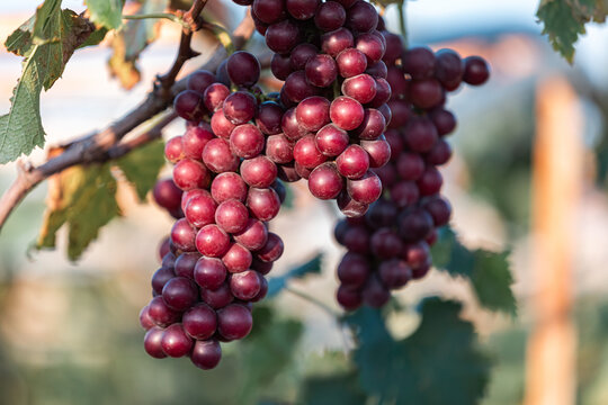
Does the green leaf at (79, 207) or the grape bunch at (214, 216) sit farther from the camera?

green leaf

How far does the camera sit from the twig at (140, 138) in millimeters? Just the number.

634

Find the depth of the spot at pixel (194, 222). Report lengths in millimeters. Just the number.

528

